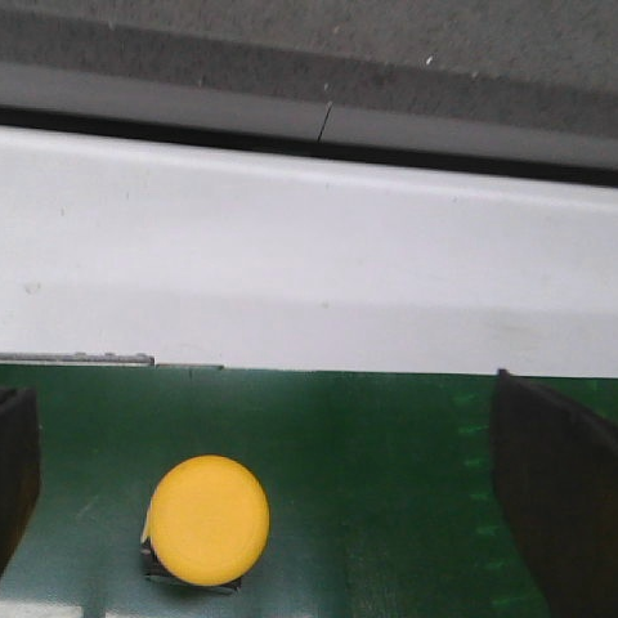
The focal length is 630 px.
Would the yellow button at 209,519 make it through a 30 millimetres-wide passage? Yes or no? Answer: no
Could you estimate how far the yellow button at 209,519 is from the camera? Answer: 200 millimetres
